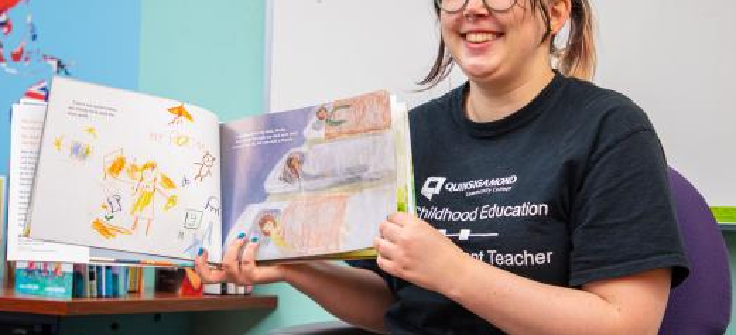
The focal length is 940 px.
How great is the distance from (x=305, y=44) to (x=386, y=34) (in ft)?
0.63

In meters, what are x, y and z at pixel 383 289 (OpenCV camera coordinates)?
(0.02, 0.18, 1.42)

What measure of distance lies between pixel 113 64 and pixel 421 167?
126cm

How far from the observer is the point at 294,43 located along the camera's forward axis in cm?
208

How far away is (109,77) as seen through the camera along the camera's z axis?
234cm

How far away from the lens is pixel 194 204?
1254 mm

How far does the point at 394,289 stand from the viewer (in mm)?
1395

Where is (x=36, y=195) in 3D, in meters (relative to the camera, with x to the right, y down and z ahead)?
(-0.42, 0.04, 1.18)

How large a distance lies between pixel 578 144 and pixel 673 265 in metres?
0.19

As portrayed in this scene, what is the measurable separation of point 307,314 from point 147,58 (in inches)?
29.2

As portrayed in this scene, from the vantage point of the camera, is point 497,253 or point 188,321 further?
point 188,321

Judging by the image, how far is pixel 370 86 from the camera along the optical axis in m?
2.01

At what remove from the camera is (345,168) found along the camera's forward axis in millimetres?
1157

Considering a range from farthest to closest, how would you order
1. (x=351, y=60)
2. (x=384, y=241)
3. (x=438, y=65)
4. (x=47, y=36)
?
(x=47, y=36) > (x=351, y=60) > (x=438, y=65) > (x=384, y=241)

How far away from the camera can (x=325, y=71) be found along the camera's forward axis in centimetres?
206

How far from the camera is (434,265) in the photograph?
3.57 feet

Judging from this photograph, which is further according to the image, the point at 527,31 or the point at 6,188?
the point at 6,188

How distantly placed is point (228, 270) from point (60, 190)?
24 centimetres

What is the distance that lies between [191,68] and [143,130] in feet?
3.30

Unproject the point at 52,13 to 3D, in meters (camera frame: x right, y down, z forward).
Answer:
(-0.82, -0.40, 2.46)

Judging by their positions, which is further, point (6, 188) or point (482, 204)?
point (6, 188)

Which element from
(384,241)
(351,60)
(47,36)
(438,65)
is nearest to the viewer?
(384,241)

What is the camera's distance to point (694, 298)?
1196mm
